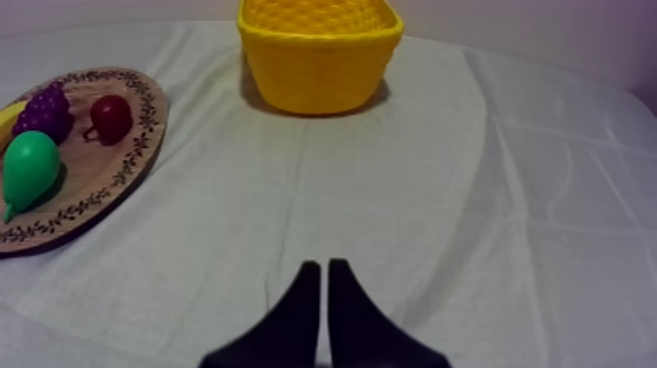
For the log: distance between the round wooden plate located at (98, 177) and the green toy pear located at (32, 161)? 0.07 meters
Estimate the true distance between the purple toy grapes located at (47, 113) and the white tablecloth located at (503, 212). 0.49 meters
